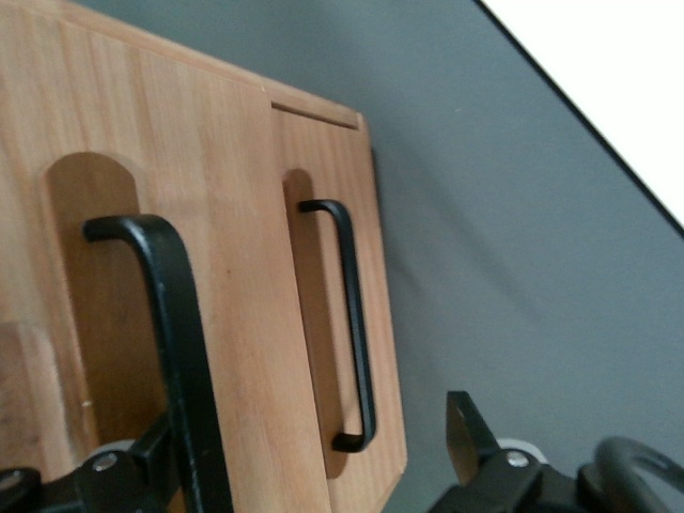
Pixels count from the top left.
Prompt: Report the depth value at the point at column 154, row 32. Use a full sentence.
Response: Looking through the camera, the point at column 154, row 32 is about 0.487 m away.

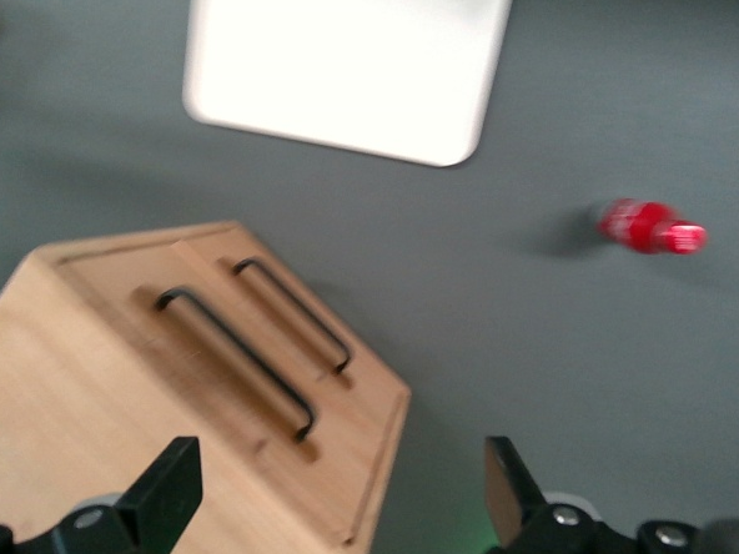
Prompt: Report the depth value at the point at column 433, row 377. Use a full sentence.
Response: Looking through the camera, the point at column 433, row 377 is about 0.664 m away.

